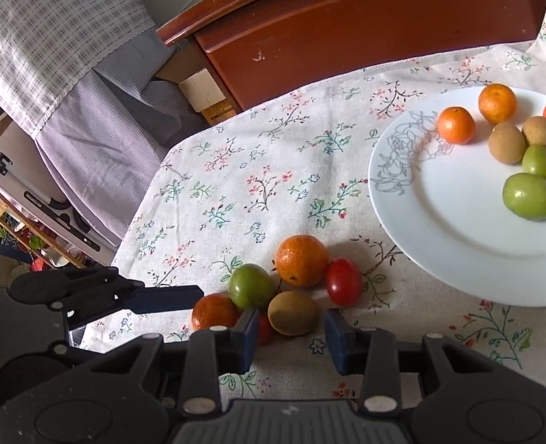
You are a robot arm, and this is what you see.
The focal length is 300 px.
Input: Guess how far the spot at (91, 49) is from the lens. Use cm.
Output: 42.4
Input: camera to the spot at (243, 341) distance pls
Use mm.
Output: 103
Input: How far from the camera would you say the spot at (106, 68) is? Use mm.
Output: 451
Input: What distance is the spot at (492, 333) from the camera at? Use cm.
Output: 11.6
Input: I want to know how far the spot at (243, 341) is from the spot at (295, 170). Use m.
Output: 0.191
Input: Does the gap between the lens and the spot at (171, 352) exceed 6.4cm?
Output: Yes
